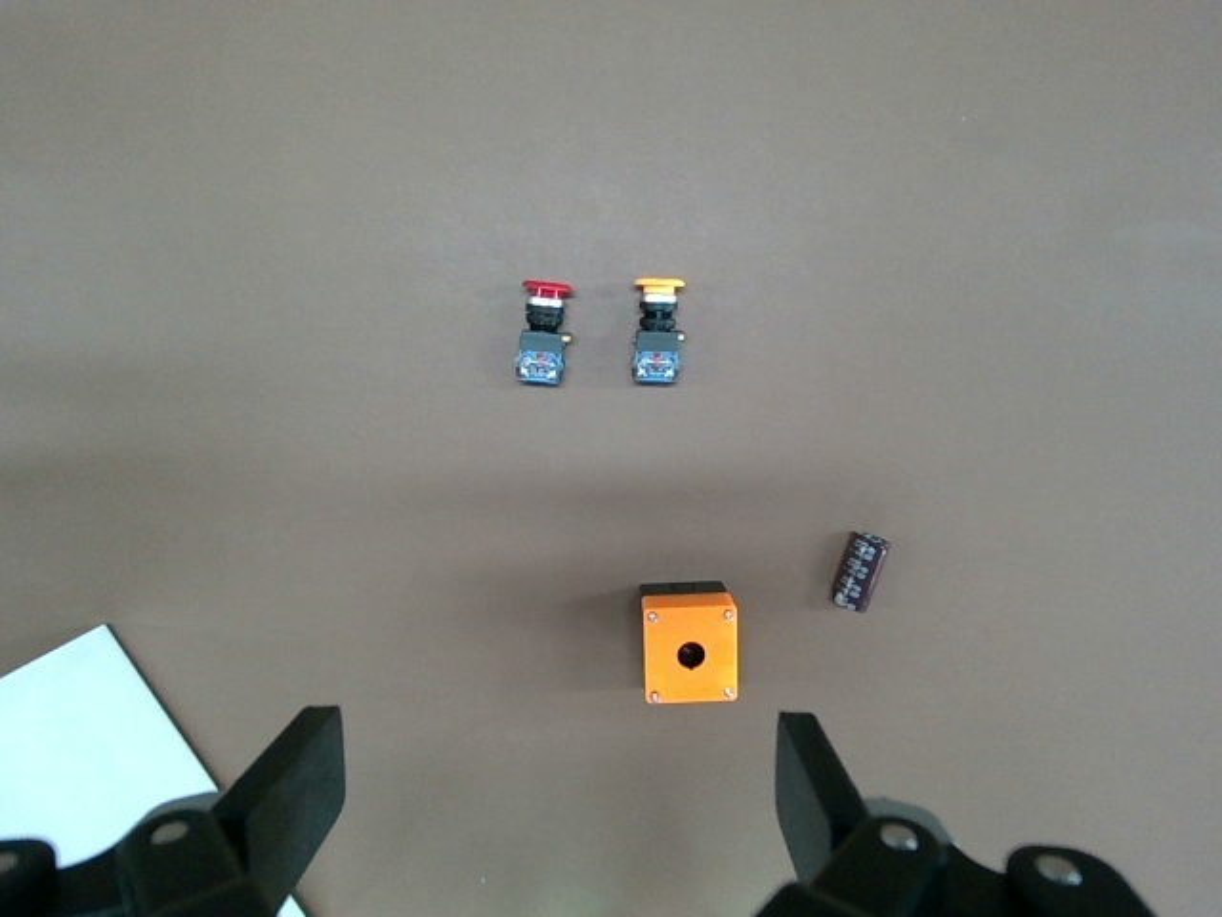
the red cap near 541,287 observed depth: 55.5 centimeters
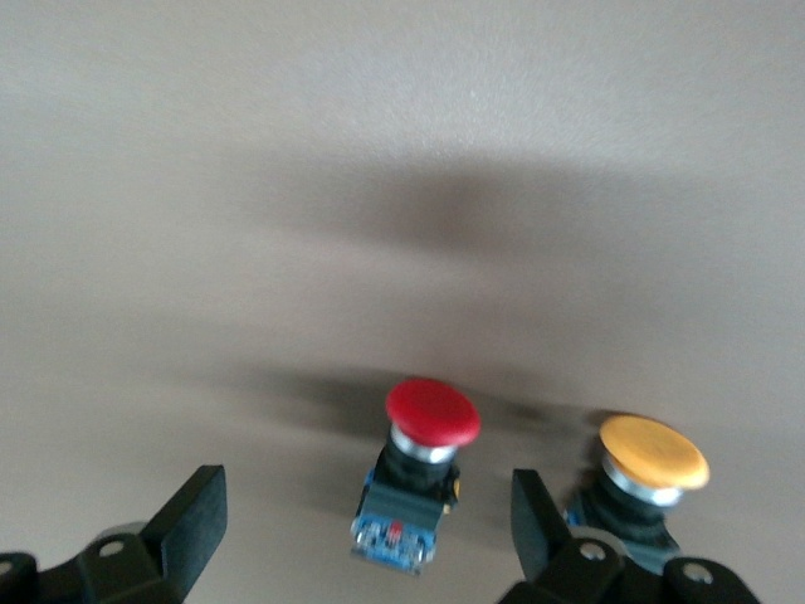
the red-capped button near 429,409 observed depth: 19.0 centimeters
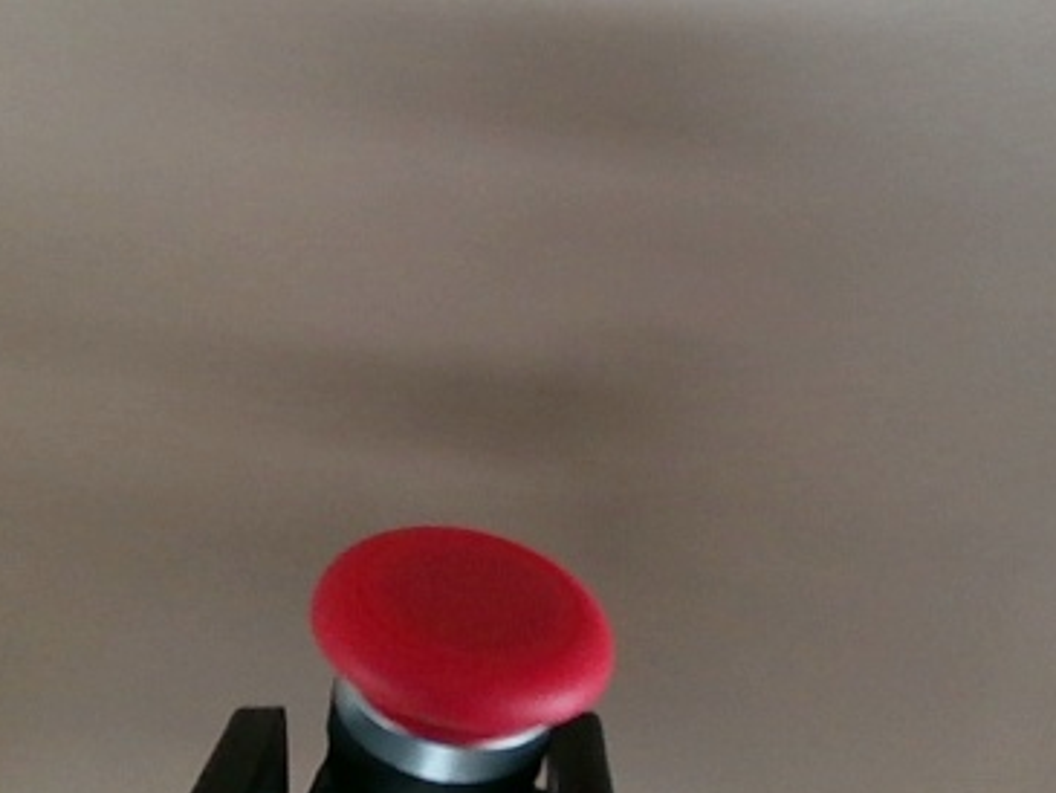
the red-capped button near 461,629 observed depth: 13.5 centimeters
